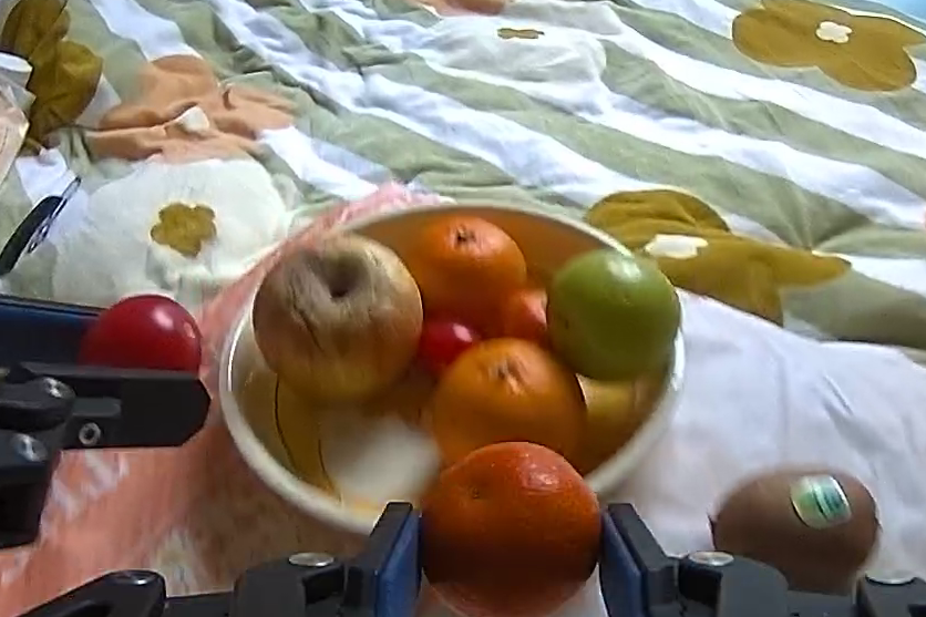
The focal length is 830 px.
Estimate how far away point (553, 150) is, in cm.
86.6
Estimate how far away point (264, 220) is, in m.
0.799
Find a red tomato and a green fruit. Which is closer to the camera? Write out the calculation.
Red tomato: pixel (151, 333), depth ~ 18.8 cm
Green fruit: pixel (613, 304), depth ~ 31.6 cm
Compare the depths: 18.8 < 31.6
Closer: red tomato
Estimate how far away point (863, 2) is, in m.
1.118
